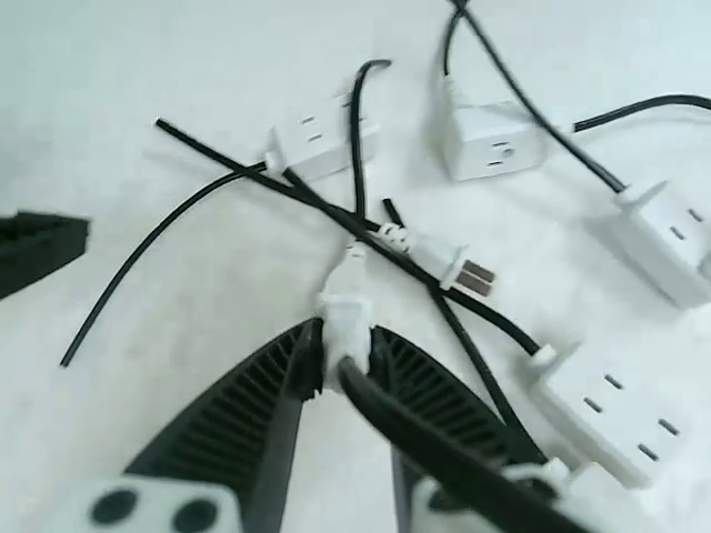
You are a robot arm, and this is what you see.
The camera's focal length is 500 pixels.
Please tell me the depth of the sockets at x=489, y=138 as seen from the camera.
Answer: The distance from the camera to the sockets at x=489, y=138 is 22.1 cm.
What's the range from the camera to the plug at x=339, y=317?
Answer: The range from the camera to the plug at x=339, y=317 is 12.9 cm.
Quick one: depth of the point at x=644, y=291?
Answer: The distance from the camera to the point at x=644, y=291 is 21.3 cm.
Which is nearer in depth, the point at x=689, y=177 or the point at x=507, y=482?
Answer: Out of the point at x=689, y=177 and the point at x=507, y=482, closest to the camera is the point at x=507, y=482.
